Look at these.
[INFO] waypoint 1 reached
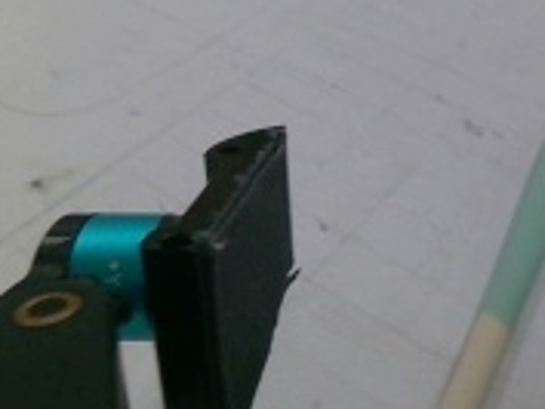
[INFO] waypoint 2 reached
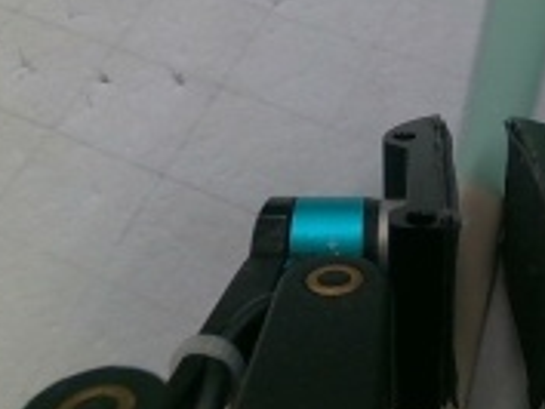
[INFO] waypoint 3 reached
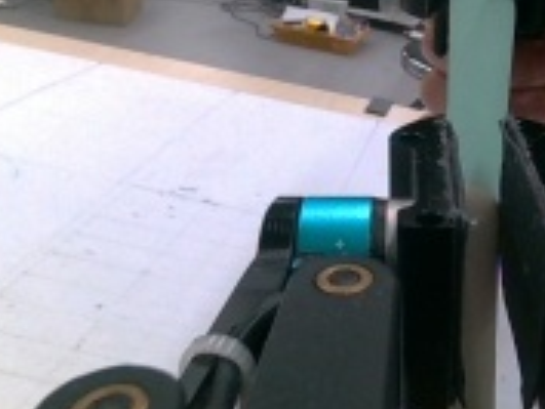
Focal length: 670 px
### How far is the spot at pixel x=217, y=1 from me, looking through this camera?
353.1 cm

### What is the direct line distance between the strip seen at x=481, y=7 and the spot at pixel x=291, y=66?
267.6 cm

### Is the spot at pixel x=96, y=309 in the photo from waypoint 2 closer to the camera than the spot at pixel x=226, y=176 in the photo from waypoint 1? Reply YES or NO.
NO

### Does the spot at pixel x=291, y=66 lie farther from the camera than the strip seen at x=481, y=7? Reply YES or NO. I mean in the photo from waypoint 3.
YES

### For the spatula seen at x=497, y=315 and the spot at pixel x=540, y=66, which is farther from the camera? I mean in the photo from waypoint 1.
the spot at pixel x=540, y=66

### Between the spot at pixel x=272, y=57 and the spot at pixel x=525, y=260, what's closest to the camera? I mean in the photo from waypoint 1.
the spot at pixel x=525, y=260

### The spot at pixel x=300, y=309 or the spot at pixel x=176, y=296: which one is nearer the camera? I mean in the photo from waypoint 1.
the spot at pixel x=176, y=296

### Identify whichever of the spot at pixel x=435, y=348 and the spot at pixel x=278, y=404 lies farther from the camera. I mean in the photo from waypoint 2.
the spot at pixel x=435, y=348

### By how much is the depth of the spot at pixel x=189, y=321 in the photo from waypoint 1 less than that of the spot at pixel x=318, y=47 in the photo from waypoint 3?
288.3 cm

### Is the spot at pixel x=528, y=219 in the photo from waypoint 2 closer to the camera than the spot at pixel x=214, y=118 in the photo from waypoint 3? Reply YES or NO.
YES

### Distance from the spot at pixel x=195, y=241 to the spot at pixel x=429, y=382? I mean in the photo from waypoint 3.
30.7 cm

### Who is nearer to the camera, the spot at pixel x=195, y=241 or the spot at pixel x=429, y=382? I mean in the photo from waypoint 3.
the spot at pixel x=429, y=382

